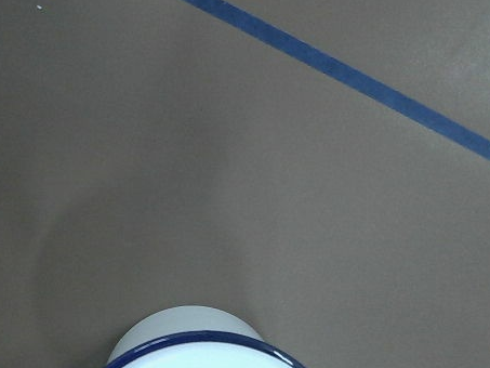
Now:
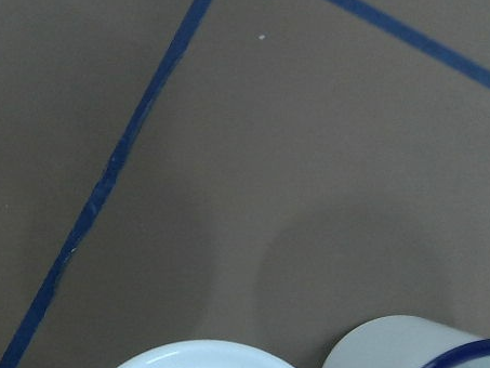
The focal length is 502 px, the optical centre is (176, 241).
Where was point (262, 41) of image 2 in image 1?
[41, 11]
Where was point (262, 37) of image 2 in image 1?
[41, 6]
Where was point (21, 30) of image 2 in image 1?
out of view
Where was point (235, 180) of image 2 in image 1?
[15, 167]
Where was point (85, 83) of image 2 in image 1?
out of view
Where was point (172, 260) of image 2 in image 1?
out of view
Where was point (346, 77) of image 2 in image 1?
[136, 49]
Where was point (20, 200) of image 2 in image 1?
out of view
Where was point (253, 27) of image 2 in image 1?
out of view
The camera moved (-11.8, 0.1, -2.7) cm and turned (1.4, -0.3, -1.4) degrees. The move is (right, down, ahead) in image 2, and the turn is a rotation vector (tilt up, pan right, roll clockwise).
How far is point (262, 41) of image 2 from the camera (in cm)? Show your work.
In image 1: (41, 11)
Lens distortion: small
With the camera's turn undone = (41, 11) rotated by (-1.4, 0.3, 1.4) degrees = (51, 23)
Parallax in x = 51 − 262 = -211 px
Pixels from centre = 51 − 176 = -125 px
Depth = (focal length × move right − pixels from centre × move ahead) / parallax = (502 × (-11.8) − (-125) × (-2.7)) / (-211) = (-5923.6 − 337.5) / (-211) = -6261.1 / (-211) = 29.7 cm
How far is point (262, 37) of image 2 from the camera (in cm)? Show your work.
In image 1: (41, 6)
Lens distortion: small
With the camera's turn undone = (41, 6) rotated by (-1.4, 0.3, 1.4) degrees = (51, 18)
Parallax in x = 51 − 262 = -211 px
Pixels from centre = 51 − 176 = -125 px
Depth = (focal length × move right − pixels from centre × move ahead) / parallax = (502 × (-11.8) − (-125) × (-2.7)) / (-211) = (-5923.6 − 337.5) / (-211) = -6261.1 / (-211) = 29.7 cm
